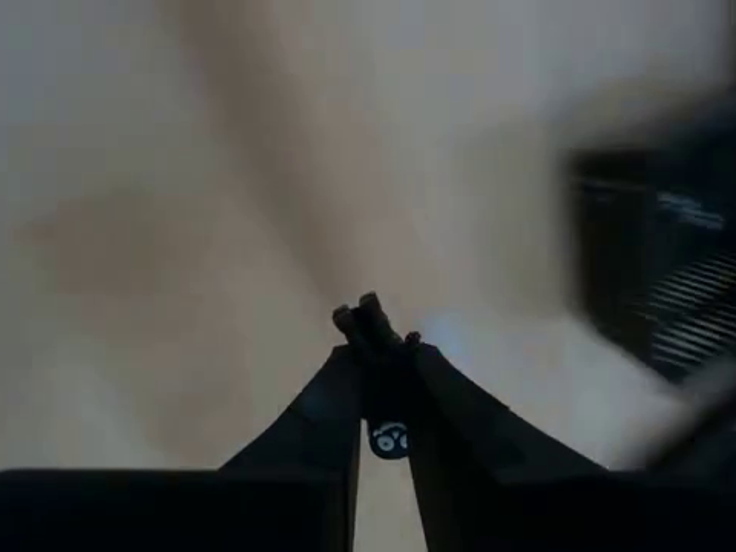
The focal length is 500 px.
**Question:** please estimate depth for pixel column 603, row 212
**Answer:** 21.8 cm, roughly.

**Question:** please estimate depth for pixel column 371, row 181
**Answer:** 18.4 cm, roughly.

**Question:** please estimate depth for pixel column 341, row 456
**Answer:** 6.1 cm, roughly.

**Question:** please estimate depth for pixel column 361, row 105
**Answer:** 17.5 cm, roughly.

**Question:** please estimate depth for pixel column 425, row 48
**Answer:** 18.2 cm, roughly.

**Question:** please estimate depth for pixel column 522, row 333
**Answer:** 24.0 cm, roughly.

